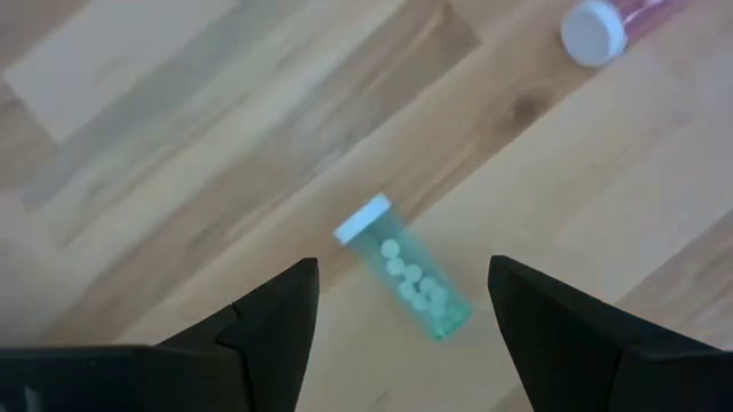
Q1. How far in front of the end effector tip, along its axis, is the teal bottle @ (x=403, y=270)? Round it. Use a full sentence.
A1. The forward distance from the fingertips along the approach axis to the teal bottle @ (x=403, y=270) is 6 cm.

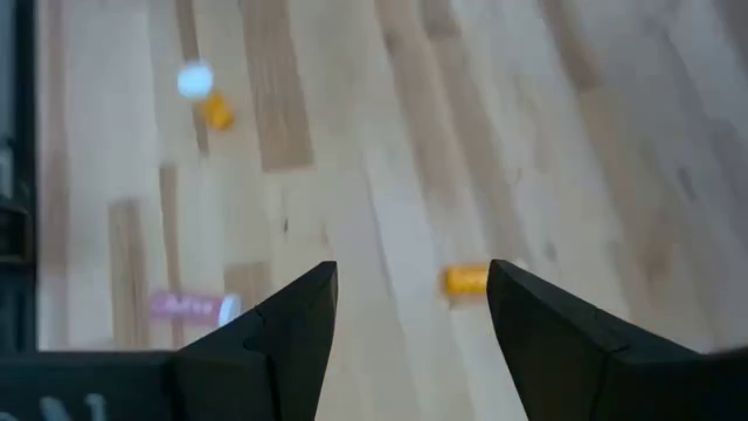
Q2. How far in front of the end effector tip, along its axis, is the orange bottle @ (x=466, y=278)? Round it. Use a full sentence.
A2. The forward distance from the fingertips along the approach axis to the orange bottle @ (x=466, y=278) is 17 cm.

